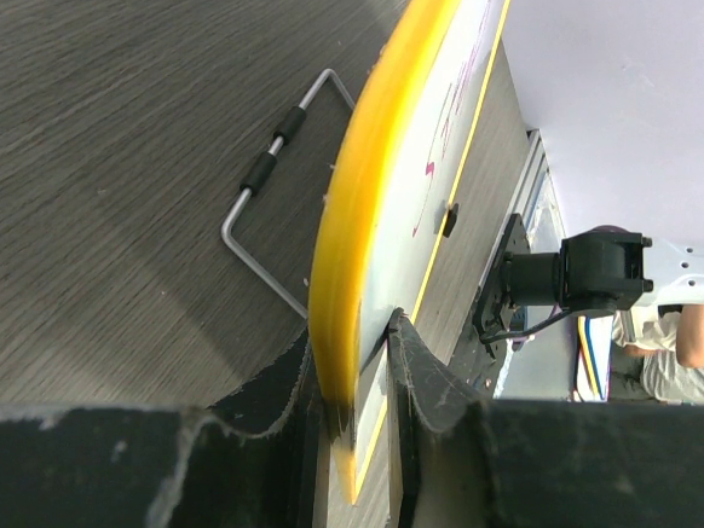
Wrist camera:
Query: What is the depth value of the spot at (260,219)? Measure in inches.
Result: About 10.4 inches.
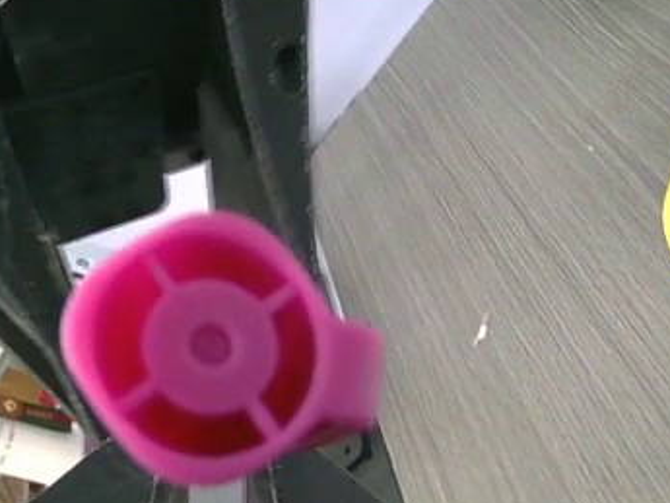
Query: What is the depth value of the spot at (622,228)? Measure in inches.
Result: About 17.2 inches.
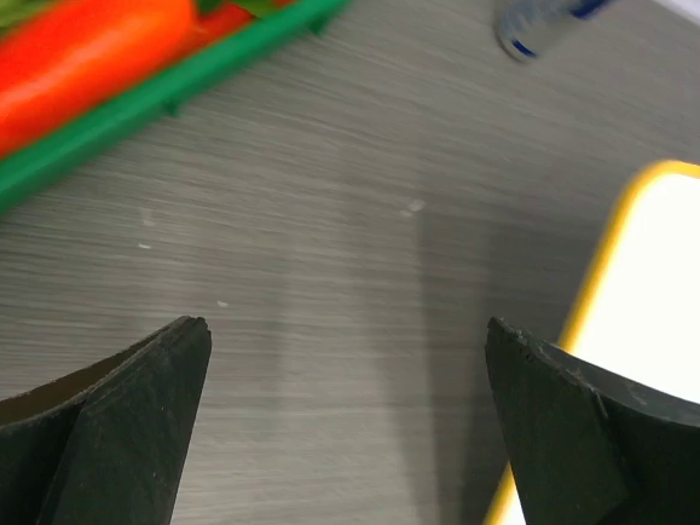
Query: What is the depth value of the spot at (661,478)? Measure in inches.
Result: About 2.6 inches.
